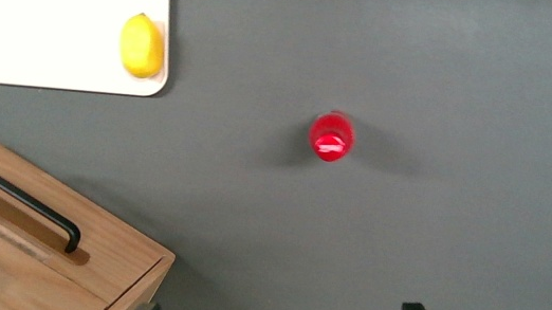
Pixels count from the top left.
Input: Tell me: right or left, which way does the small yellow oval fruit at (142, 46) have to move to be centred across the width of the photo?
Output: right
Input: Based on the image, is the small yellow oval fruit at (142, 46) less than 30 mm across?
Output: No
